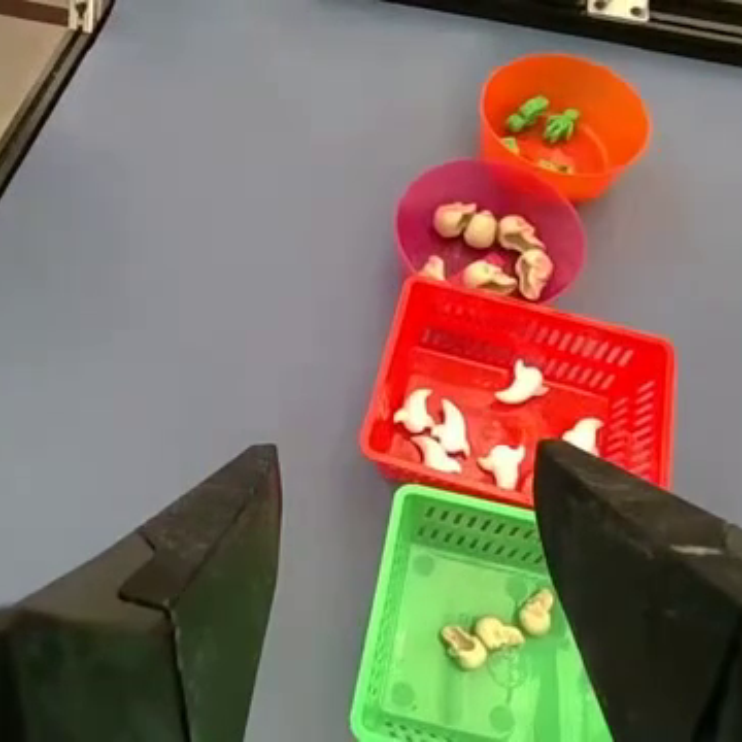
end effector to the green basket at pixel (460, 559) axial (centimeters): 20.5
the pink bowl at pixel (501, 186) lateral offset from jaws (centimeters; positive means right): +9.4
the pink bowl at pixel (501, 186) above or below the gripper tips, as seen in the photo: above
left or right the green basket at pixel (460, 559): right
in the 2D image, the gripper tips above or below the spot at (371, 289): below
